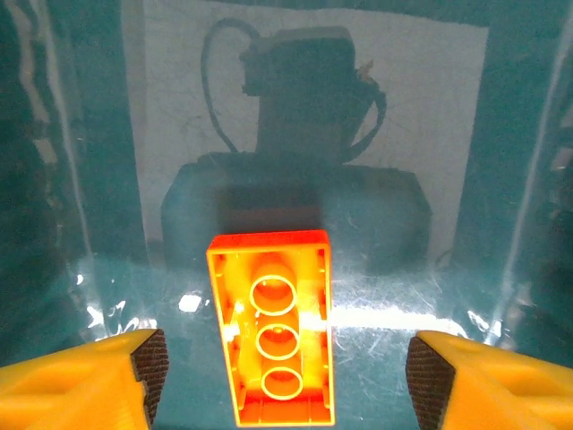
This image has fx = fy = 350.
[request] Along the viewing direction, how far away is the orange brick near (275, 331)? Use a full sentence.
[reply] The camera is separated from the orange brick near (275, 331) by 0.107 m.
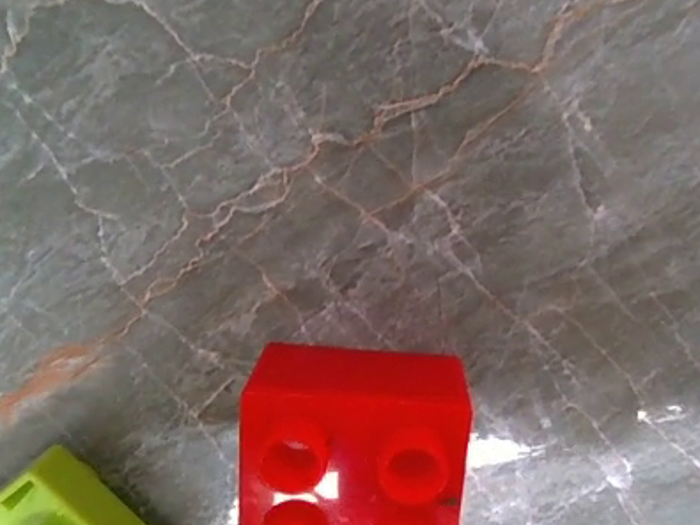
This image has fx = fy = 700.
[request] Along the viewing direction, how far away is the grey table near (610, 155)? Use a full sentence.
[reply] The camera is separated from the grey table near (610, 155) by 0.101 m.
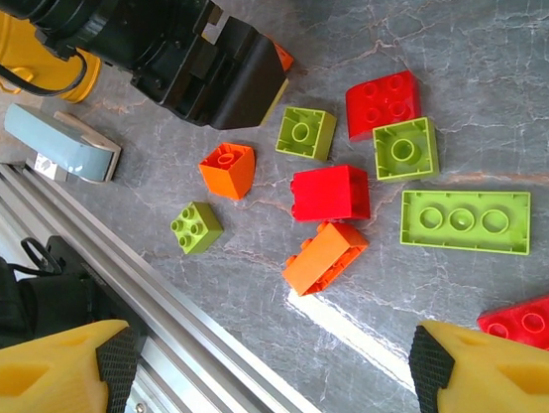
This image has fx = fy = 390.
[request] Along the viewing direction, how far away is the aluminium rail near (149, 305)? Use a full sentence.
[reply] The camera is separated from the aluminium rail near (149, 305) by 0.368 m.
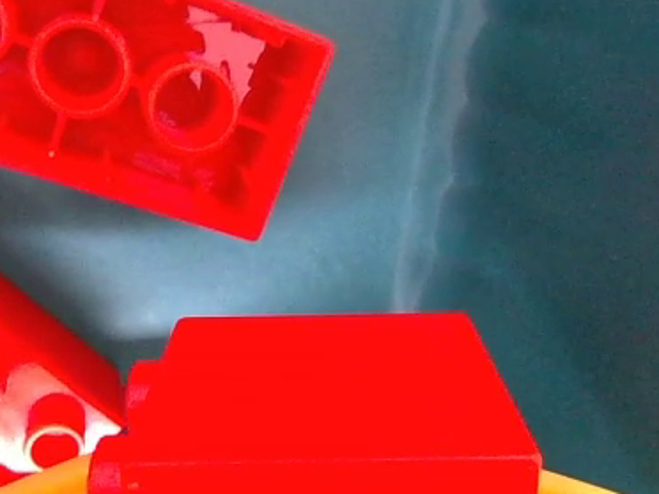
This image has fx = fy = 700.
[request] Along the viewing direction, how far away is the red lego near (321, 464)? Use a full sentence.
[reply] The camera is separated from the red lego near (321, 464) by 0.060 m.
